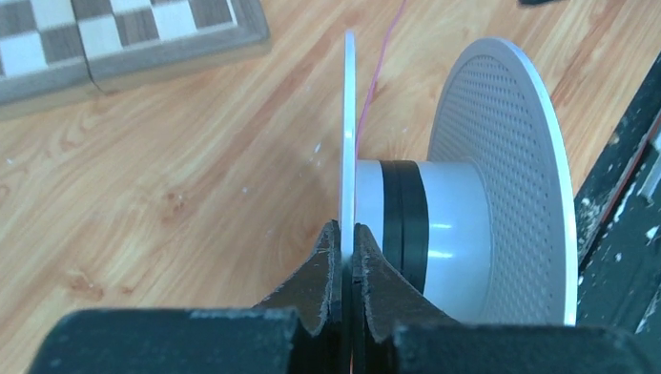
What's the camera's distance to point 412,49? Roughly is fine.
38 centimetres
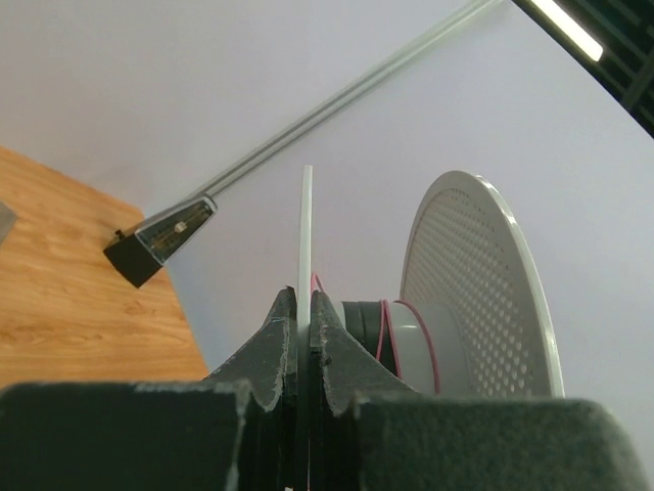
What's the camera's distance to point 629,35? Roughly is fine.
272 centimetres
